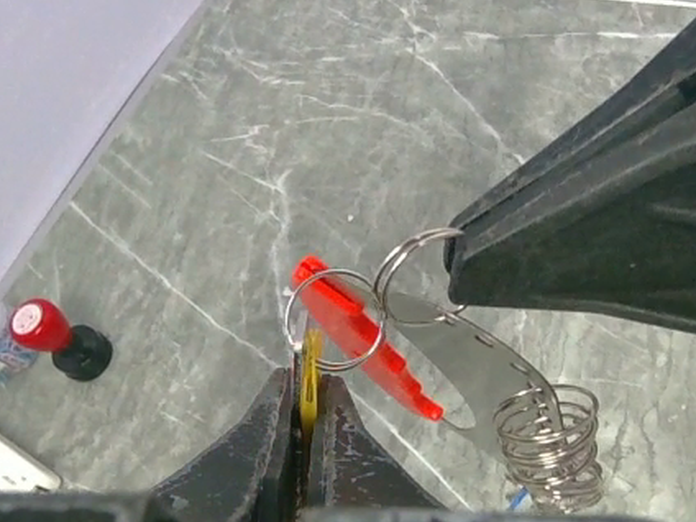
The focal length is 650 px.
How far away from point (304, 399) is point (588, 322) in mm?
342

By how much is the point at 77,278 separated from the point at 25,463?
0.168 meters

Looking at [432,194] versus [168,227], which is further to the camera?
[168,227]

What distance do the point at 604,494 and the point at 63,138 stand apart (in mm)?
550

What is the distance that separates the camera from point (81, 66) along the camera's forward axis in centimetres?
61.4

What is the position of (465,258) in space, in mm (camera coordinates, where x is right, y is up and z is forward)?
(21, 0, 115)

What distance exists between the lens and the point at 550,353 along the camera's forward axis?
41.1 centimetres

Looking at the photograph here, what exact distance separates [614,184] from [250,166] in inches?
18.94

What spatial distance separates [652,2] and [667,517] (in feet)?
1.354

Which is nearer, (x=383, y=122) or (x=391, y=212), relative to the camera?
(x=391, y=212)

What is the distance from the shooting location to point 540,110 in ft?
1.685

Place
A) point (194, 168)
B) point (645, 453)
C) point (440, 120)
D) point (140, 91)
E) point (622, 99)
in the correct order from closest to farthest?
1. point (622, 99)
2. point (645, 453)
3. point (440, 120)
4. point (194, 168)
5. point (140, 91)

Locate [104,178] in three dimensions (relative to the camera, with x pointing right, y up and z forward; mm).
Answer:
(-227, 77, 602)

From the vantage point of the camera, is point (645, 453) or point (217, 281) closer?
point (645, 453)

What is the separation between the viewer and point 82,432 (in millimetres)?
469

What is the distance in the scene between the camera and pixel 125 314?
514mm

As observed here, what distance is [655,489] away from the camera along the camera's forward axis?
35.5cm

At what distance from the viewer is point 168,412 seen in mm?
459

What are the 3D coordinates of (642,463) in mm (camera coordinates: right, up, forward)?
(170, -117, 364)

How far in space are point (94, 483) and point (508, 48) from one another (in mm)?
476

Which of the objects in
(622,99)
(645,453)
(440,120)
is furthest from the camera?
(440,120)

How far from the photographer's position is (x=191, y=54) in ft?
2.169

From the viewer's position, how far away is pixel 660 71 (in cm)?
10.9
